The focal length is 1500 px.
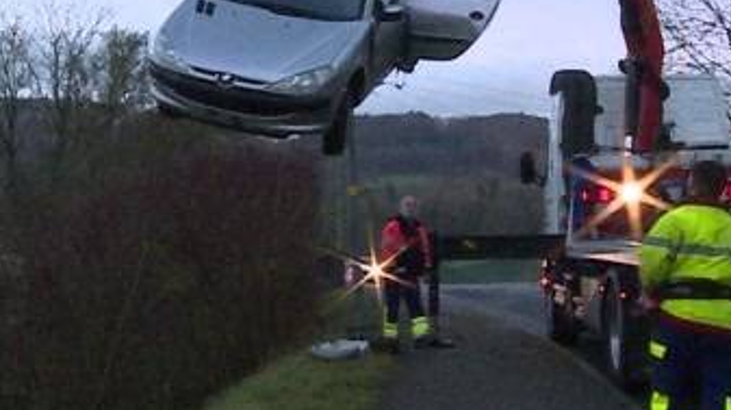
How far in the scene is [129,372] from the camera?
1680 cm

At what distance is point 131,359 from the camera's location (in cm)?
1677

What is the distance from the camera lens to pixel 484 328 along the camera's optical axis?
844 inches

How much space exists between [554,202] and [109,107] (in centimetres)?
1433

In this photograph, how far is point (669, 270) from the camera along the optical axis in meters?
8.21

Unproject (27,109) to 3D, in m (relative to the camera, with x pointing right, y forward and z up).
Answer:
(-7.01, 31.87, 2.00)

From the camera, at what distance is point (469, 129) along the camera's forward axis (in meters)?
23.9

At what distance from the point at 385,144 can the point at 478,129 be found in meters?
4.36

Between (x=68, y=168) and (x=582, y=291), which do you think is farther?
(x=68, y=168)

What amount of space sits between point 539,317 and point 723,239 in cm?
1659

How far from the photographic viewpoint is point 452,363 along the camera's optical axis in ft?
52.4

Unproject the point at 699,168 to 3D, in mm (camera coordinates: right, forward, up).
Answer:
(1918, 8538, 209)

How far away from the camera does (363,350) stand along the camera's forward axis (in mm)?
15748

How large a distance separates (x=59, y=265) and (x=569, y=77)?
21.2ft

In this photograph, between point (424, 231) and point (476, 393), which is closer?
point (476, 393)

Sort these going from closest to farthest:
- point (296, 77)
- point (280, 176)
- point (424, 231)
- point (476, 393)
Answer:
point (296, 77)
point (476, 393)
point (424, 231)
point (280, 176)

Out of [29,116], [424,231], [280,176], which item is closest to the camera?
[424,231]

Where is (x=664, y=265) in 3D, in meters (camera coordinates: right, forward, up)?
(1.65, 8.21, -0.34)

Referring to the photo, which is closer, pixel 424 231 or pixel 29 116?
pixel 424 231

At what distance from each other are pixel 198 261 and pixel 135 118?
10076 millimetres

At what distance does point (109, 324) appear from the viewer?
16.5 m

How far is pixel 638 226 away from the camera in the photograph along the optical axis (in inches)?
618

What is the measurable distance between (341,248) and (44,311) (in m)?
3.26
